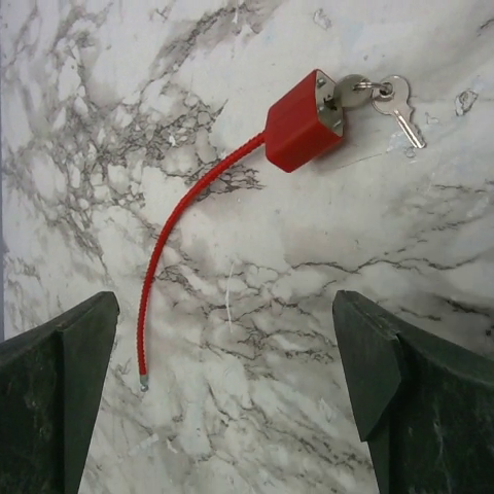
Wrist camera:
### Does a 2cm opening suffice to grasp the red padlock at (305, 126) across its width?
no

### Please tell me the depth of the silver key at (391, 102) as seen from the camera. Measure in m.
0.162

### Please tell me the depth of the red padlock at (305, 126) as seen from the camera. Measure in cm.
16.2

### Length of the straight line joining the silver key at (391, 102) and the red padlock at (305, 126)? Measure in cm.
3.6

